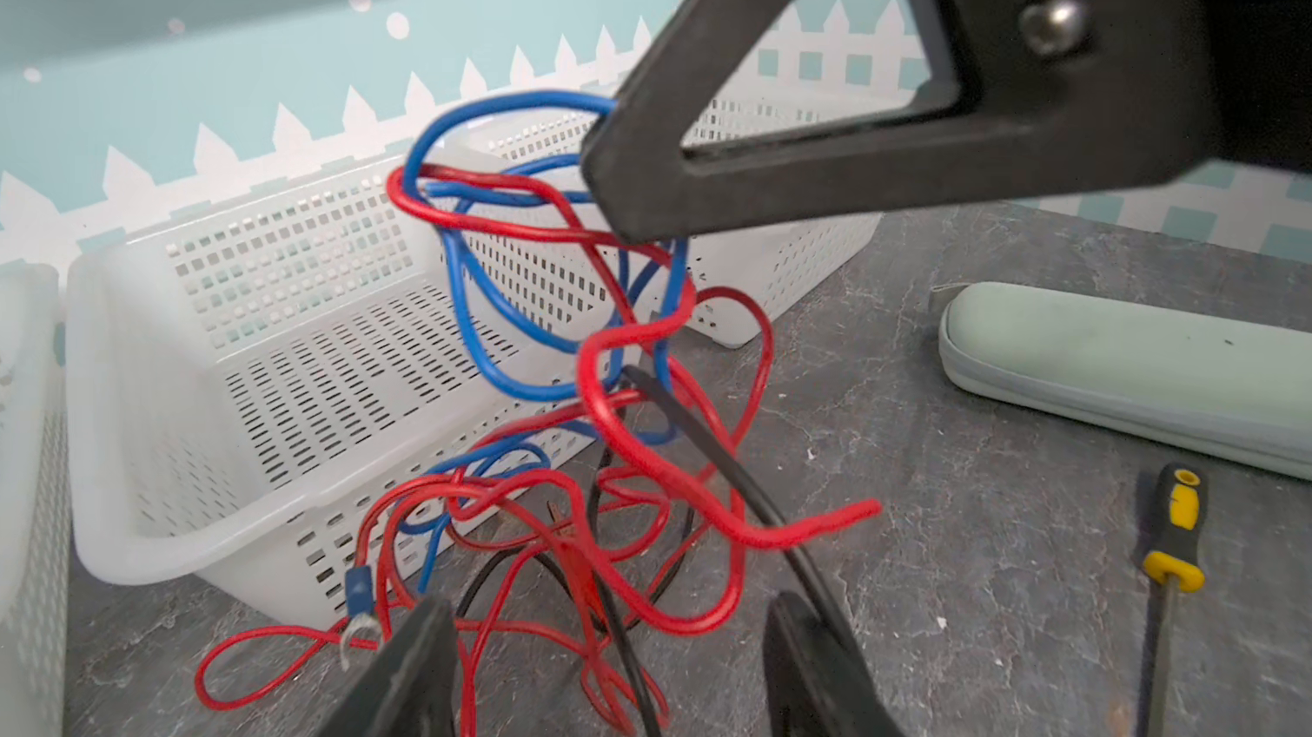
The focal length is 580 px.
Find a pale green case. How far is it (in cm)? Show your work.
Position in the image: (1178, 381)
Endpoints: (1165, 443), (1197, 314)
Span in pixels = √((1197 - 1165)² + (443 - 314)²) = 133 px
Actual span ≈ 6.6 cm
Distance from the camera = focal length · actual span / span in pixels = 580 · 6.6 / 133 = 28.8 cm
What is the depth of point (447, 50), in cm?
57.1
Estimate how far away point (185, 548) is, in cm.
17.4
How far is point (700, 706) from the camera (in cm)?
22.2
